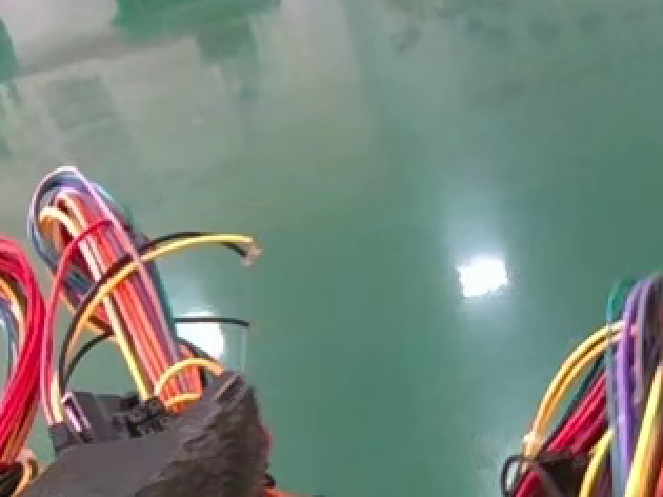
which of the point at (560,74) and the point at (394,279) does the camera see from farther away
Depth comparison of the point at (560,74) and the point at (394,279): the farther is the point at (560,74).
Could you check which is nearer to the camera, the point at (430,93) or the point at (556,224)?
Out of the point at (430,93) and the point at (556,224), closest to the camera is the point at (556,224).
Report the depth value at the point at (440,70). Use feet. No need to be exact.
Along the camera's viewing axis, the point at (440,70) is 10 feet out.
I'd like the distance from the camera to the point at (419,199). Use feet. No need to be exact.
The range from the camera to the point at (419,199) is 8 feet.
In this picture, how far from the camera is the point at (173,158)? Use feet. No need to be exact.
The picture puts the point at (173,158) at a depth of 10 feet.
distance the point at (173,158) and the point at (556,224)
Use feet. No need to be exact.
The real-world distance between the point at (173,158) and the point at (556,224) is approximately 4 feet.
